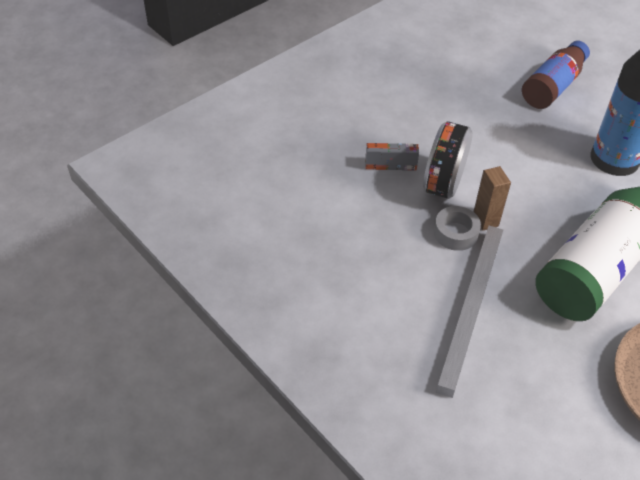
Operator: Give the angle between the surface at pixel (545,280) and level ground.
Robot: 90 deg
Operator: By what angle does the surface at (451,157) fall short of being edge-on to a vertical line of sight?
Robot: 50 deg
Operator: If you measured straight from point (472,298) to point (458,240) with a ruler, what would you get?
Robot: 7.6cm
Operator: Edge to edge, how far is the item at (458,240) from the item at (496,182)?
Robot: 0.5cm
